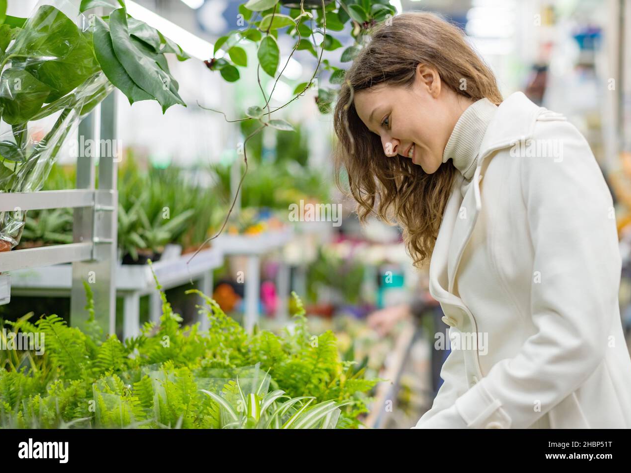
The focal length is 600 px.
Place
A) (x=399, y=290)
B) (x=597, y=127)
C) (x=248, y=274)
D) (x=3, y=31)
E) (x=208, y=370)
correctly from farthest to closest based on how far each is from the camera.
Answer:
(x=597, y=127)
(x=399, y=290)
(x=248, y=274)
(x=208, y=370)
(x=3, y=31)

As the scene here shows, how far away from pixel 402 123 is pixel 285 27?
0.74 meters

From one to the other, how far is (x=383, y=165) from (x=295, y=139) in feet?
13.4

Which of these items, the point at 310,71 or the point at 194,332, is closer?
the point at 194,332

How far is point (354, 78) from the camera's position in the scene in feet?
3.55

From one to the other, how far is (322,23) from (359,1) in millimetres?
120

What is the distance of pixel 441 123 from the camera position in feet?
3.43

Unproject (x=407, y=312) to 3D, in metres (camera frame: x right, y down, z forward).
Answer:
(0.58, 0.48, 3.78)

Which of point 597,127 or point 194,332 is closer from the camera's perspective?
point 194,332

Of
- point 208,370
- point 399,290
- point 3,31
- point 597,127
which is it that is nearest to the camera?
point 3,31

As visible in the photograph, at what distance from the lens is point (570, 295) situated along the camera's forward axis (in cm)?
81

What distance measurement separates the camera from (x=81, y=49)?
107 cm

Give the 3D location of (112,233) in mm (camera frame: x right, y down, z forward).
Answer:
(-520, -8, 1526)

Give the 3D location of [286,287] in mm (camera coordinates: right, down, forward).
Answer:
(-232, 407, 4730)

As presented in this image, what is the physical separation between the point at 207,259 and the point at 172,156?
0.57 meters

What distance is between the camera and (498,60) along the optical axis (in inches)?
274

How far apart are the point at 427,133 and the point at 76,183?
92 cm

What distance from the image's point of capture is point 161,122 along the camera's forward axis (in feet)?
22.8

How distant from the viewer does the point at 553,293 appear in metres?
0.82

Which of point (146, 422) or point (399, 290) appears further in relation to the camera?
point (399, 290)

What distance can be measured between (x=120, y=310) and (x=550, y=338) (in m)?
1.66

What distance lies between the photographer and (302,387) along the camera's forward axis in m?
1.34

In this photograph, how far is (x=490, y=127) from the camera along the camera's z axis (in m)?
1.01
